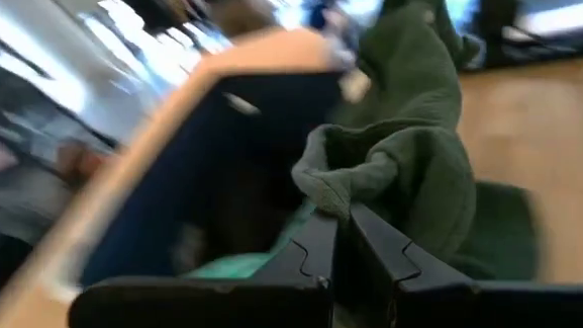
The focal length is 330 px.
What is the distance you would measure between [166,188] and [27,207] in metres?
2.39

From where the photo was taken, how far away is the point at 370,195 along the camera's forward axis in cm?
11.8

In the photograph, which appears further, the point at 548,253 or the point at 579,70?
the point at 579,70

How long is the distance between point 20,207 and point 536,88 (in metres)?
2.84

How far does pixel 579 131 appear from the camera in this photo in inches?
20.79

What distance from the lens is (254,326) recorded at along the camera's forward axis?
0.04 m

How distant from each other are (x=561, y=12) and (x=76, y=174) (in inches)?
95.20

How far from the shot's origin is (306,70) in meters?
0.50

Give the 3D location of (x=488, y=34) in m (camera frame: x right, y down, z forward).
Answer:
(0.401, -0.262, 0.643)

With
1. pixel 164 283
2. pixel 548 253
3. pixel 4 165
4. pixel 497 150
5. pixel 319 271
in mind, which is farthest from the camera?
pixel 4 165

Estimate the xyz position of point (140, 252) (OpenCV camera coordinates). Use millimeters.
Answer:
(-206, 121, 454)

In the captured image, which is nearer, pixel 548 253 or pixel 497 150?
pixel 548 253

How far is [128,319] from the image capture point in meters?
0.04

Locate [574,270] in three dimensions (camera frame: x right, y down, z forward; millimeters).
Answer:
(374, 141, 412)

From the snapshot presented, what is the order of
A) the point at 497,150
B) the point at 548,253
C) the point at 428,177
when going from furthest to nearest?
the point at 497,150 → the point at 548,253 → the point at 428,177

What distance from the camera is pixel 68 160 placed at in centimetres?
218.0

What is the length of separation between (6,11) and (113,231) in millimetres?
4328

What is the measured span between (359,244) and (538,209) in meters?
0.54

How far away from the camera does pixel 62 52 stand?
3.80m

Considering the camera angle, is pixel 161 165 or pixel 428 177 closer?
pixel 428 177

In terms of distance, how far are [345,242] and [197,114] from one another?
0.51 m

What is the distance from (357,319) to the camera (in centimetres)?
8.8

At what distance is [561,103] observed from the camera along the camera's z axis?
578mm
